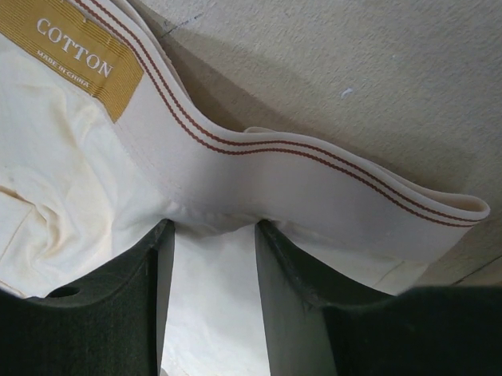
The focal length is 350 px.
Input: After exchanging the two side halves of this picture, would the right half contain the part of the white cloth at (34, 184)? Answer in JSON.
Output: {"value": "yes"}
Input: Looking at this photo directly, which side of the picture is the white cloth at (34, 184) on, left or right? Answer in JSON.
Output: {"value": "left"}
